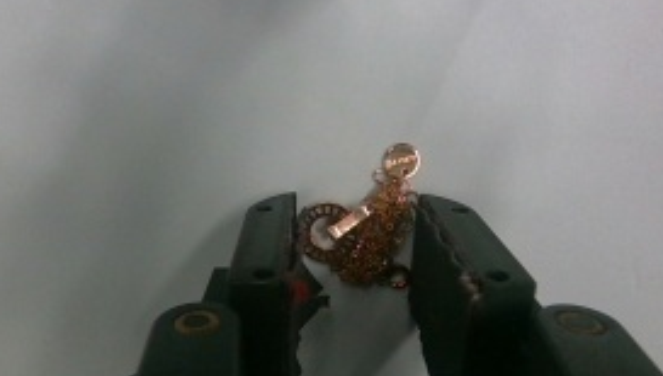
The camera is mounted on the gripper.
- Give me the depth of the spot at pixel (635, 100). [m]
- Approximately 0.109 m
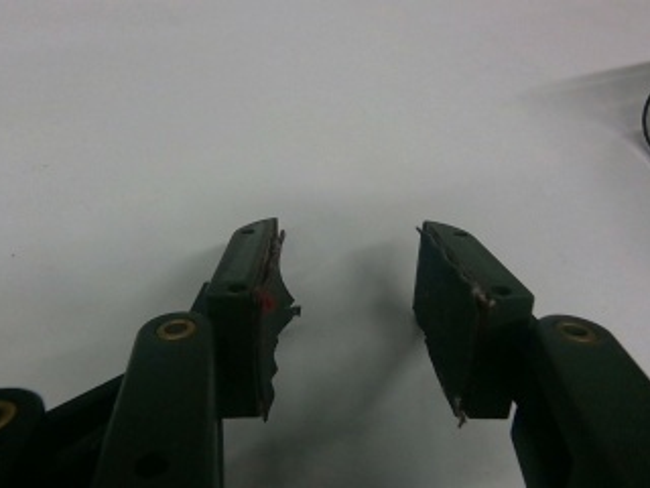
- Give me the depth of the spot at pixel (110, 285). [m]
- Approximately 0.107 m
